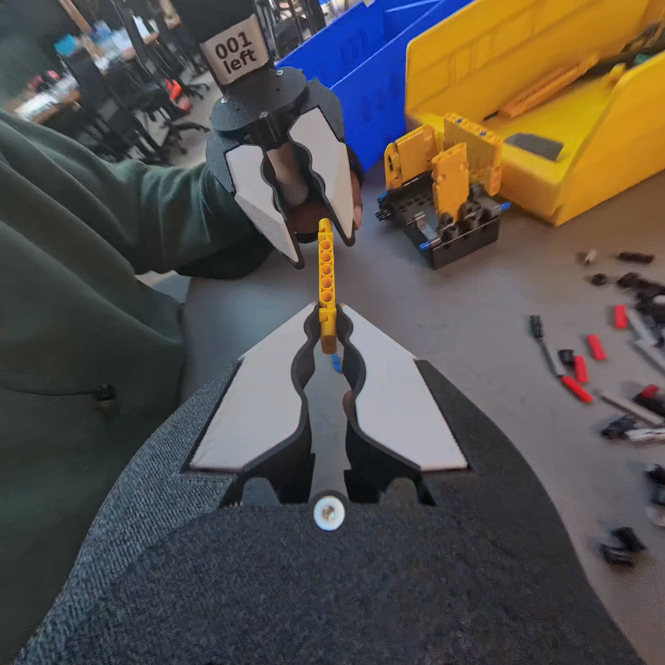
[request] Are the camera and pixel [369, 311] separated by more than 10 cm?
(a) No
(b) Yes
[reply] b
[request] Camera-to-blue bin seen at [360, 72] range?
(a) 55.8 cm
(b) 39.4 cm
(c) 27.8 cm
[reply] c
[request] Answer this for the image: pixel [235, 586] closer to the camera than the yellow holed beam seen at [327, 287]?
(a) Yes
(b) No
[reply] a
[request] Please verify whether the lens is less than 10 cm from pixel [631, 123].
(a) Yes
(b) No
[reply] b
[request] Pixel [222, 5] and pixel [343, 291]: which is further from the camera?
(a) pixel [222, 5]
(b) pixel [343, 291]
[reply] b
